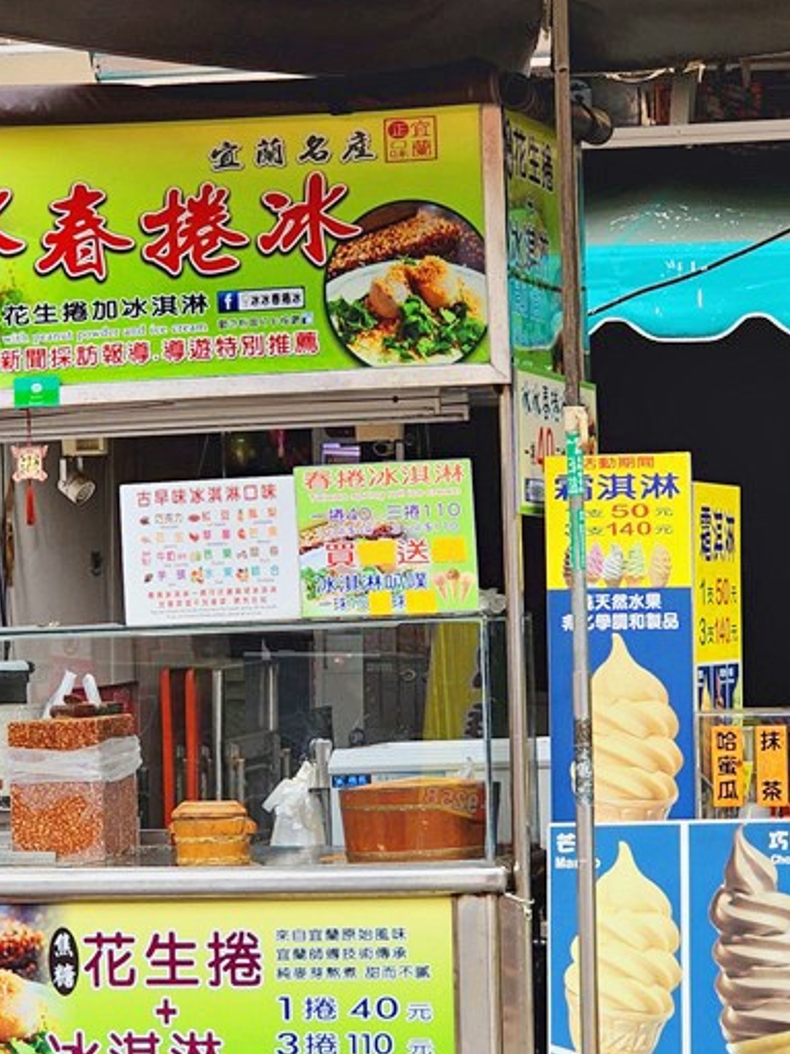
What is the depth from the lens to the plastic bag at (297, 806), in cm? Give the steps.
Edges: (306, 760), (315, 850)
True size across the line of sight ≈ 22.6 cm
Size in the image = √((315 - 306)² + (850 - 760)²) = 90 px
Focal length ≈ 2550 px
Depth = focal length × true size / size in the image = 2550 × 22.6 / 90 = 640.3 cm
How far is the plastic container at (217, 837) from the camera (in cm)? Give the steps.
Edges: (168, 832), (256, 832)
True size across the line of sight ≈ 21.6 cm
Size in the image = 256 - 168 = 88 px
Depth = focal length × true size / size in the image = 2550 × 21.6 / 88 = 625.9 cm
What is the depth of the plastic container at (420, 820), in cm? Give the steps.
Edges: (341, 821), (486, 817)
True size across the line of sight ≈ 35.0 cm
Size in the image = √((486 - 341)² + (821 - 817)²) = 145 px
Depth = focal length × true size / size in the image = 2550 × 35.0 / 145 = 615.5 cm
